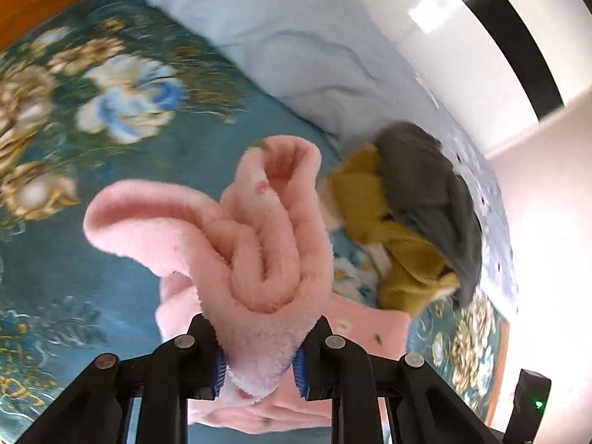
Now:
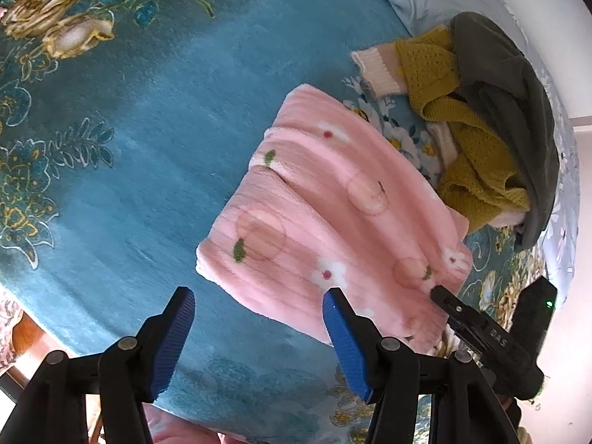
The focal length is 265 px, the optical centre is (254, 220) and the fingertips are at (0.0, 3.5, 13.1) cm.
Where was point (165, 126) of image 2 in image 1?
[151, 307]
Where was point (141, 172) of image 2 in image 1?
[138, 350]
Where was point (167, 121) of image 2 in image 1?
[151, 302]
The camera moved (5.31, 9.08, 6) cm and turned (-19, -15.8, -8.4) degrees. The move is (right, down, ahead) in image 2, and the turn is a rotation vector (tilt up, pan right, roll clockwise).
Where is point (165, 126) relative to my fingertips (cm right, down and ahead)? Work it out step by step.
Match in image 1: (151, 307)
Lens distortion: too large to triangulate
Depth: about 26.9 cm
Right of the camera: about -9.8 cm
Down from the camera: about -10.5 cm
Offset = (right, down, depth) - fingertips = (-9.8, -10.5, 26.9) - (0.0, 3.5, 13.1) = (-9.8, -14.0, 13.8) cm
Would the fingertips close on that exact spot? no
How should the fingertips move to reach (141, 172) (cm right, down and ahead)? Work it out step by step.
Match in image 1: (138, 350)
Lens distortion: too large to triangulate
Depth: about 26.6 cm
Right of the camera: about -12.3 cm
Down from the camera: about -5.3 cm
Offset = (right, down, depth) - fingertips = (-12.3, -5.3, 26.6) - (0.0, 3.5, 13.1) = (-12.3, -8.8, 13.5) cm
Would the fingertips close on that exact spot? no
